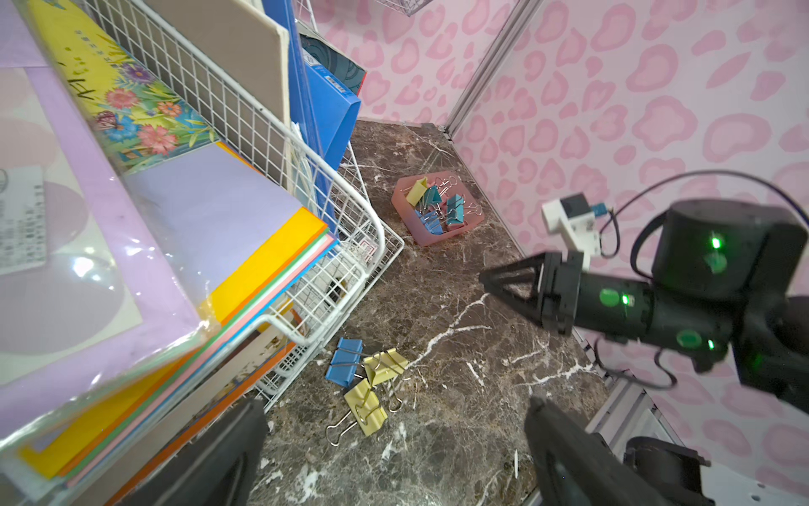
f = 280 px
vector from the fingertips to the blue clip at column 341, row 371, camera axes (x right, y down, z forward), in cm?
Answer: -6.5, 8.5, 24.7
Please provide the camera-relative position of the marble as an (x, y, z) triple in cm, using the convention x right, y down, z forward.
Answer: 5.6, 23.9, 35.4
